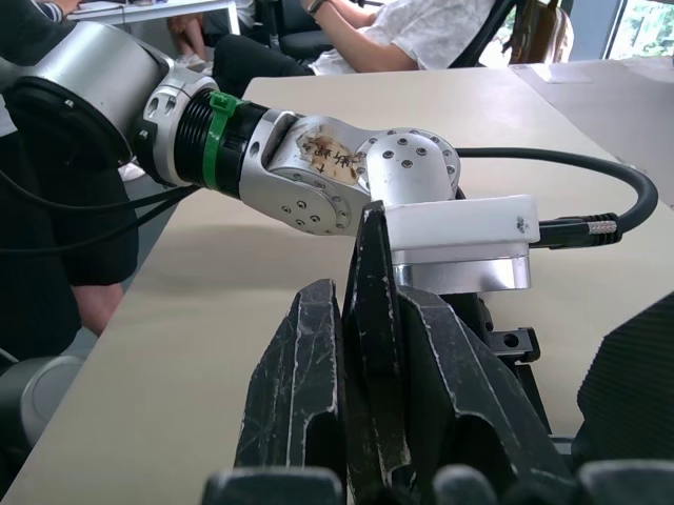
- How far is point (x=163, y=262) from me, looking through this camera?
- 29.5 centimeters
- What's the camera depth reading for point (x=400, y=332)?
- 7.5 centimeters
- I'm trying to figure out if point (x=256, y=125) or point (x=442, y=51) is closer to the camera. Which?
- point (x=256, y=125)
